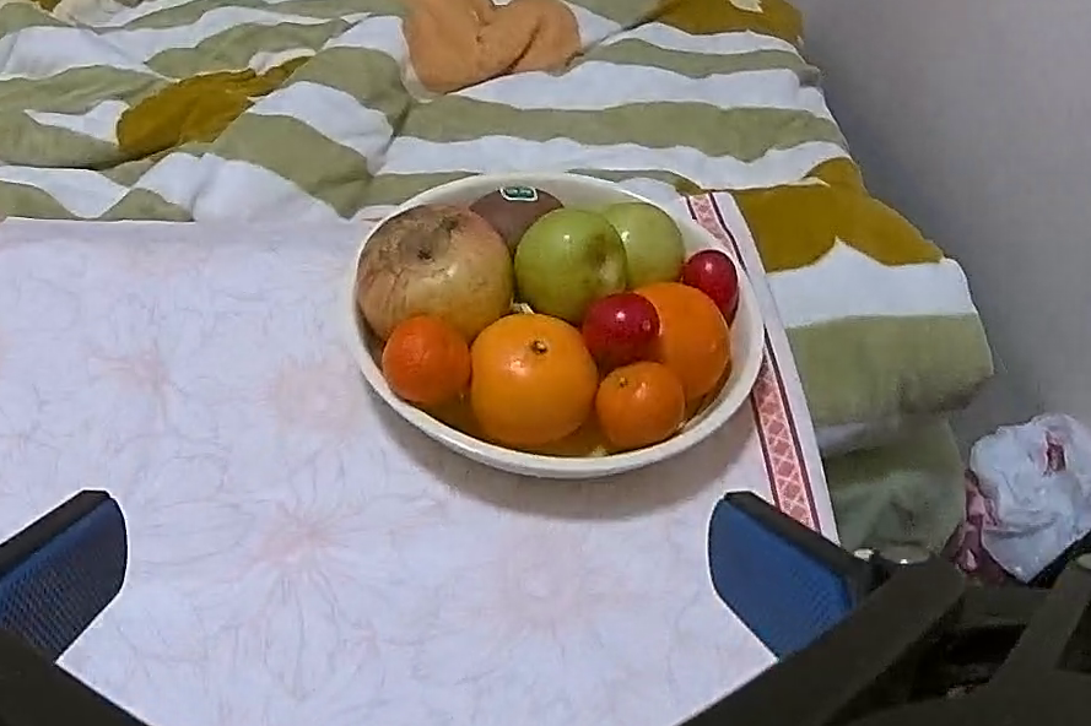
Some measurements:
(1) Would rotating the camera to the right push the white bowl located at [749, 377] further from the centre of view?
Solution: no
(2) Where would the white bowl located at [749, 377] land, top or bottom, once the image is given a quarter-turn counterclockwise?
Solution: top
